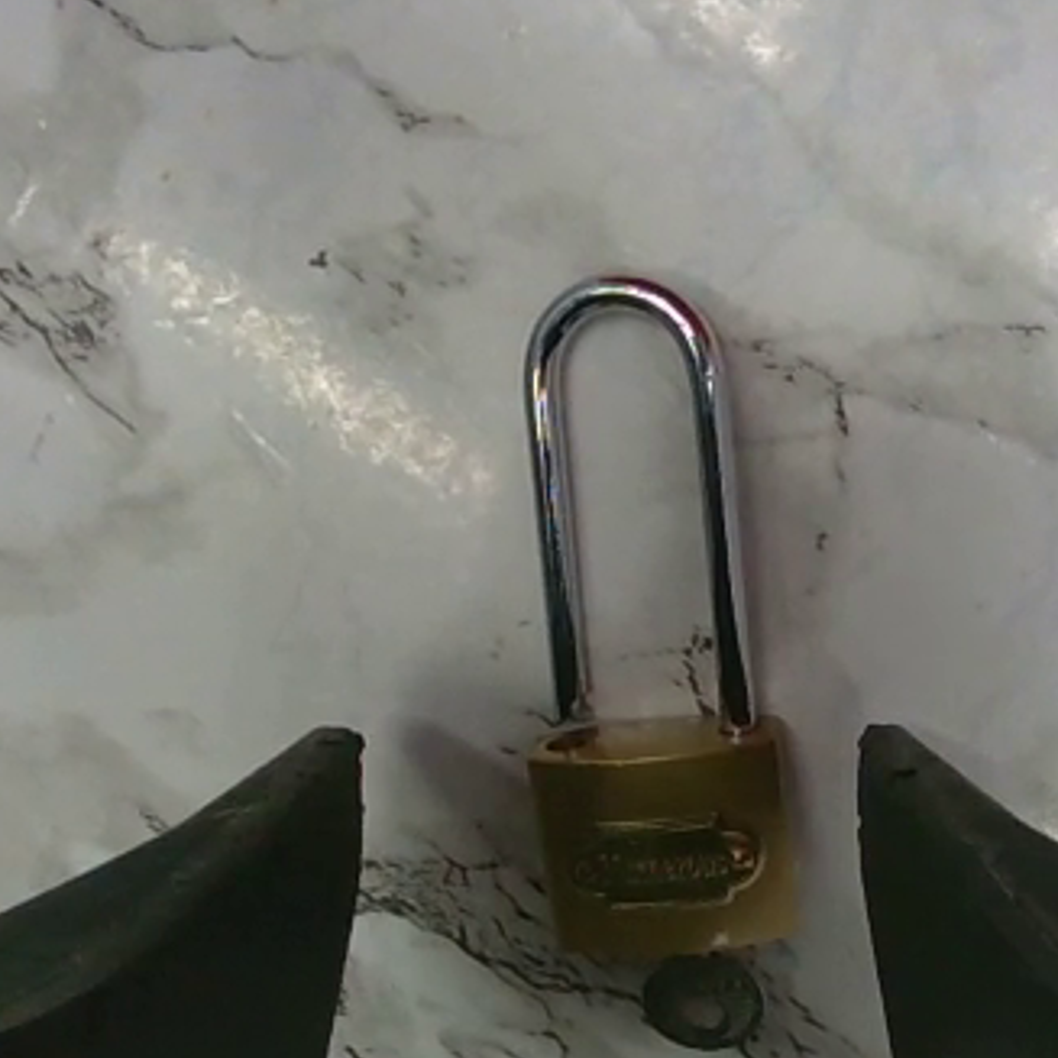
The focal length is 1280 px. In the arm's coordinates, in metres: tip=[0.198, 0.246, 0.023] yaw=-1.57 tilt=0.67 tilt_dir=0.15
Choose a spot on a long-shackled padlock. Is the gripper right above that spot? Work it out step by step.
Long-shackled padlock: at (661, 810)
Going straight down, the gripper lands at: (607, 756)
Error right in the image ≈ 0.007 m
Error up in the image ≈ -0.007 m
Image right, in the arm's axes = (cos(yaw), sin(yaw)) = (cos(-1.57), sin(-1.57)) = (0.001, -1.000)
Image up, in the arm's axes = (-sin(yaw), cos(yaw)) = (1.000, 0.001)
Move = error right × image right + error up × image up = 0.007 × (0.001, -1.000) + (-0.007) × (1.000, 0.001) = (-0.007, -0.007) m
Target = tip + move = (0.198, 0.246) + (-0.007, -0.007) = (0.191, 0.239) m
Length of the move = √((-0.007)² + (-0.007)²) = 0.010 m
Lined up (within 0.02 m)? 0.010 < 0.02, so yes
